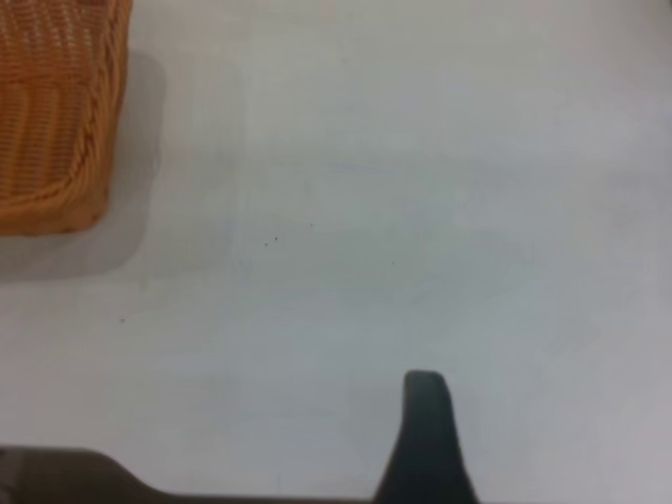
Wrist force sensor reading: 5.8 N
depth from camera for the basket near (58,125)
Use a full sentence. The distance between the lens and the basket near (58,125) is 49.3 cm.
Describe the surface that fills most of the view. A plain whitish-grey surface
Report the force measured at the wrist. 5.8 N
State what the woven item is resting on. The woven basket is on a pale tabletop.
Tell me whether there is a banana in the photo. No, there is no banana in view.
